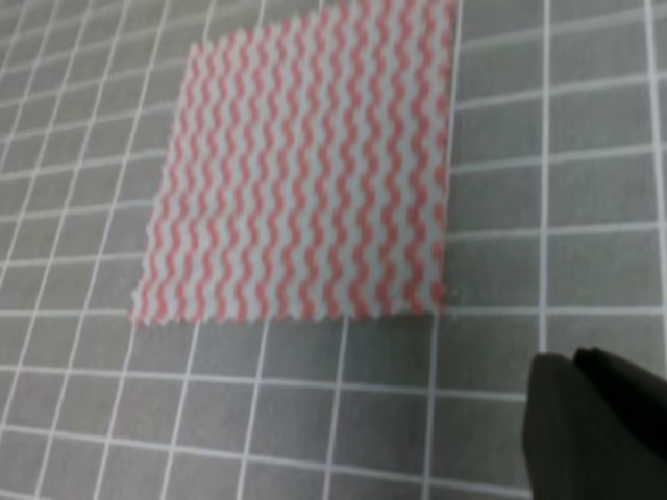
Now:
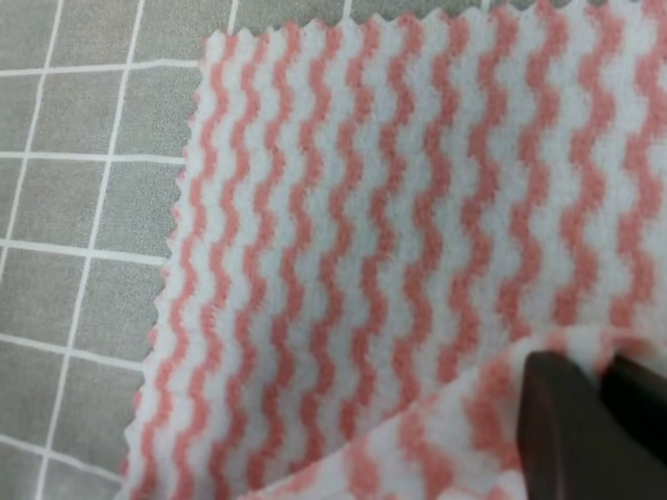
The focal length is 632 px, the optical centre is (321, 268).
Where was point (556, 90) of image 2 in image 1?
[345, 36]
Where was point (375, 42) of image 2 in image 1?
[269, 32]
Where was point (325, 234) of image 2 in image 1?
[246, 119]
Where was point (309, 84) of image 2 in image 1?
[239, 56]
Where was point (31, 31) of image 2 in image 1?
[95, 63]
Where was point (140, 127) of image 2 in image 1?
[154, 94]
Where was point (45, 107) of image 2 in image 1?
[103, 97]
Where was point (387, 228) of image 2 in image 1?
[274, 109]
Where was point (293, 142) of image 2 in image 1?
[231, 83]
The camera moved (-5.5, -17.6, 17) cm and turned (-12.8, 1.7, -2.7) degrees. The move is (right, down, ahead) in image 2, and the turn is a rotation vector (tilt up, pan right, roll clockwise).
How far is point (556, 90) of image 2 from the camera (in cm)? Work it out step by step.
Match in image 1: (345, 36)
Lens distortion: small
Corrected for the turn = (345, 36) rotated by (12.8, -1.7, 2.7) degrees = (344, -140)
Shift in y = -140 - 90 = -230 px
Pixels from centre = -140 - 268 = -408 px
Depth = (focal length * move down - pixels from centre * move ahead) / shift = (632 * (-17.6) - (-408) * 17) / (-230) = (-11123.2 - (-6936)) / (-230) = -4187.2 / (-230) = 18.2 cm
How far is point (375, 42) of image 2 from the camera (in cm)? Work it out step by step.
Match in image 1: (269, 32)
Lens distortion: small
Corrected for the turn = (269, 32) rotated by (12.8, -1.7, 2.7) degrees = (259, -151)
Shift in y = -151 - 42 = -193 px
Pixels from centre = -151 - 268 = -419 px
Depth = (focal length * move down - pixels from centre * move ahead) / shift = (632 * (-17.6) - (-419) * 17) / (-193) = (-11123.2 - (-7123)) / (-193) = -4000.2 / (-193) = 20.7 cm
